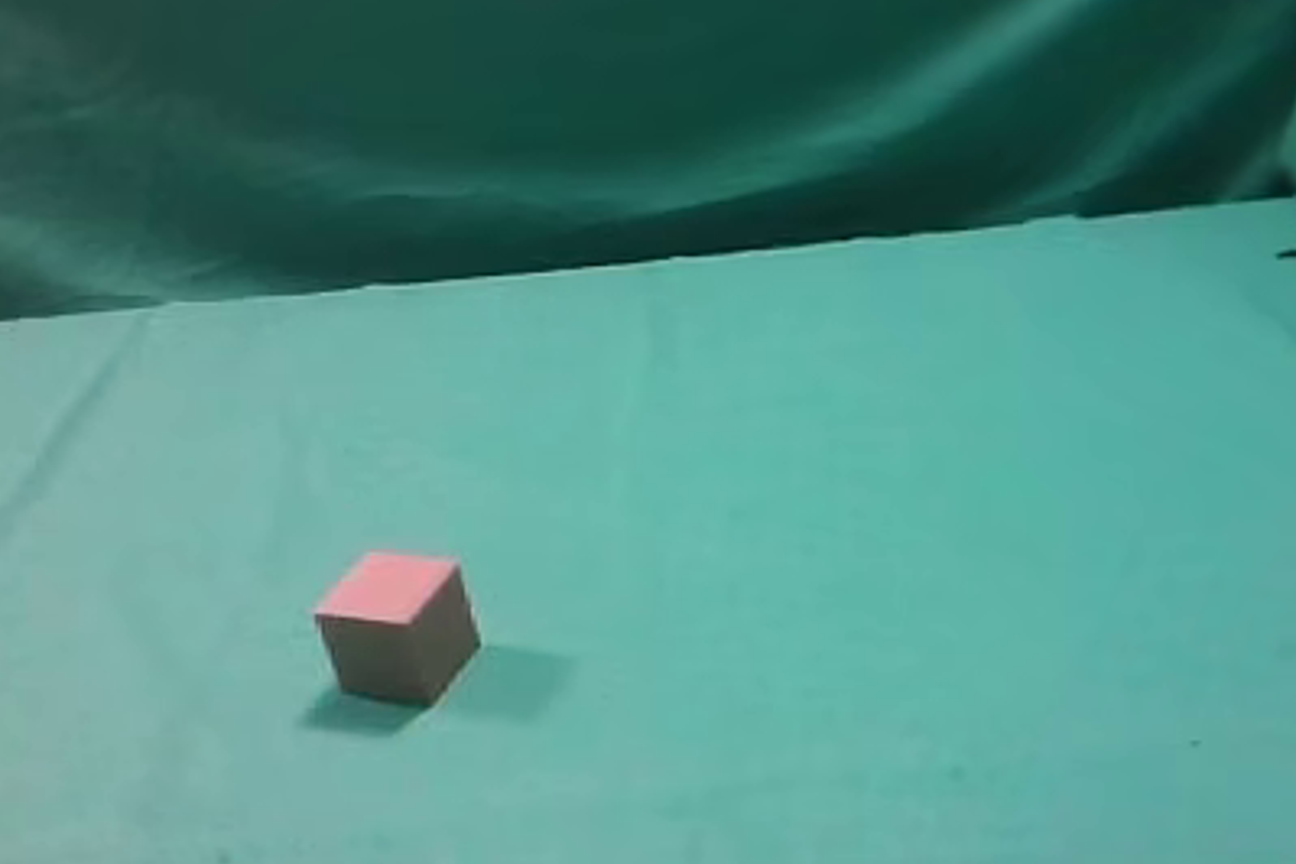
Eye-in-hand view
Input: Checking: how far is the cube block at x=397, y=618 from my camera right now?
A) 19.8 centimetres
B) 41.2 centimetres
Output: B)
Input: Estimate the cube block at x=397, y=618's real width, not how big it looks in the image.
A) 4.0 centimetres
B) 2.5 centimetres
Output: A)
